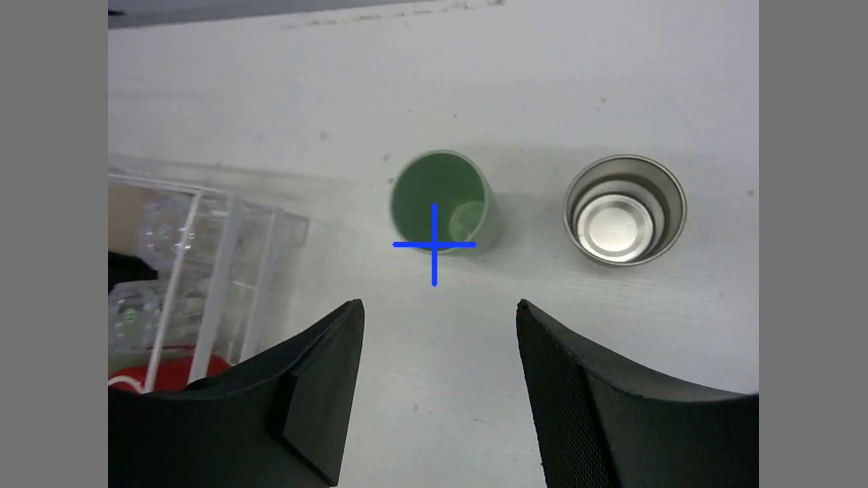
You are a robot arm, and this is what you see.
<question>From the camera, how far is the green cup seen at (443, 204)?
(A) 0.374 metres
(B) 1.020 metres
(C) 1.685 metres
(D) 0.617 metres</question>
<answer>(A)</answer>
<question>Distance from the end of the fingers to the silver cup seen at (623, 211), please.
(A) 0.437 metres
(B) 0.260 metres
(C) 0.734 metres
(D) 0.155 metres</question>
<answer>(B)</answer>
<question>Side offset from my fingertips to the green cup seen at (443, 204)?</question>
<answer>right 0.003 metres</answer>
